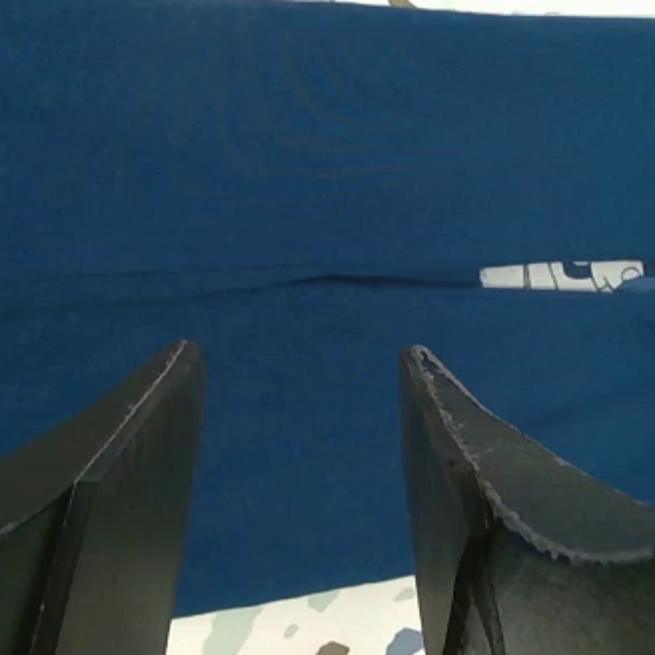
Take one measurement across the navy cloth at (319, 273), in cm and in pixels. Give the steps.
Actual size ≈ 20.7 cm
Edges: (303, 592), (334, 5)
Apparent size = √((334 - 303)² + (592 - 5)²) = 588 px
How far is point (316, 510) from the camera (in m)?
0.274
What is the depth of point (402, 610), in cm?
29.5
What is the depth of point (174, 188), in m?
0.248
